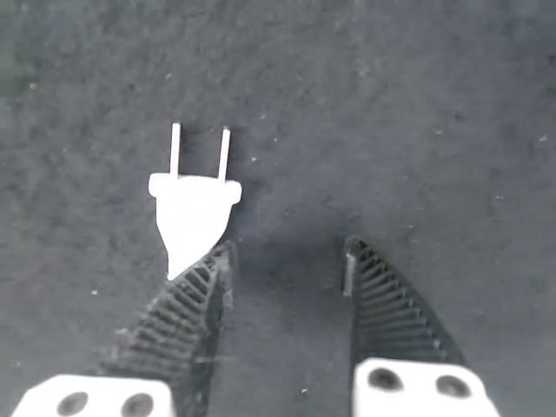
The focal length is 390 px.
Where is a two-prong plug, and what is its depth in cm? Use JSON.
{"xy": [192, 204], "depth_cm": 11.0}
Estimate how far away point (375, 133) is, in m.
0.110
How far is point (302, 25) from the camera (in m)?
0.098
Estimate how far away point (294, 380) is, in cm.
14.5
